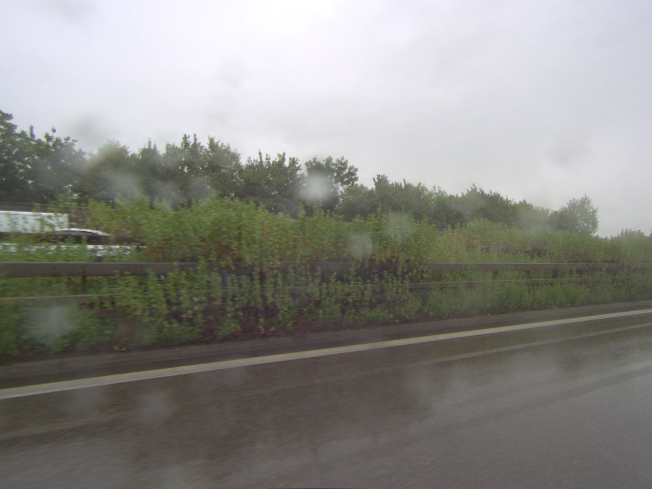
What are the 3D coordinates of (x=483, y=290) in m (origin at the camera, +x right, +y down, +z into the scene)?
(3.65, 1.02, 9.35)

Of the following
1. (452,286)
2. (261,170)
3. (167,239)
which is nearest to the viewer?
(167,239)

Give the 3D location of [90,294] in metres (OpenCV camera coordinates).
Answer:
(-3.00, 0.61, 5.05)

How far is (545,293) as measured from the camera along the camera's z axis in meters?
10.7

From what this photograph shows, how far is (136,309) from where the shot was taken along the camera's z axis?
530 centimetres

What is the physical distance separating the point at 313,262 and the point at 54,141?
27165mm

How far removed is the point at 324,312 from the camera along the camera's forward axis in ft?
22.5

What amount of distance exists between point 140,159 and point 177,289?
78.7 ft

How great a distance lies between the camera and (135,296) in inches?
213

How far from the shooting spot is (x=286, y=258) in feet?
22.8

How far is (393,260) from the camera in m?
8.29

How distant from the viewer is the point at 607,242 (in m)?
13.3

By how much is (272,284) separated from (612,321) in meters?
11.7

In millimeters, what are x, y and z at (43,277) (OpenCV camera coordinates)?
(-4092, 457, 5729)

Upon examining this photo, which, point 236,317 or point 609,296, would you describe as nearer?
point 236,317

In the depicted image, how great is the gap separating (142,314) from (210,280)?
1221 millimetres

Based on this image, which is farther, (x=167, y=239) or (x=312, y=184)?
(x=312, y=184)

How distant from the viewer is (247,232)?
21.9ft

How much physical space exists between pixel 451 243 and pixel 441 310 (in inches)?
135

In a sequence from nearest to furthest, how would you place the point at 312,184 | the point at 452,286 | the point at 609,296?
1. the point at 452,286
2. the point at 609,296
3. the point at 312,184

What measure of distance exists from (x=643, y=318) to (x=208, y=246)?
1429 centimetres

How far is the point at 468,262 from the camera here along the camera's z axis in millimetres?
9606

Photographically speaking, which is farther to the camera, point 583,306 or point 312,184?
point 312,184
